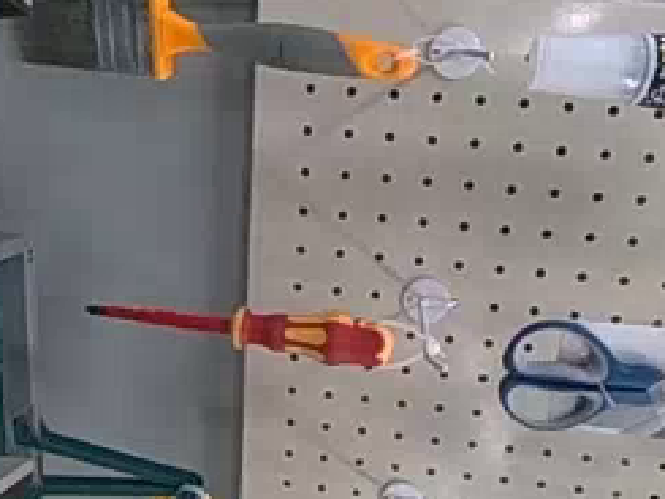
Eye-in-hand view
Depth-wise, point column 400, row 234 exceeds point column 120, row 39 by 9 cm.
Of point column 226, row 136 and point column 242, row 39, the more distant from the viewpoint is point column 226, row 136.
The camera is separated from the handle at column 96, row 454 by 37 cm.
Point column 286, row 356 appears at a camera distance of 46 cm.
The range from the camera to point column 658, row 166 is 39 cm.
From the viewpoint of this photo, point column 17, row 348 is 35 cm away.
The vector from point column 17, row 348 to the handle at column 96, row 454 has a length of 8 cm.
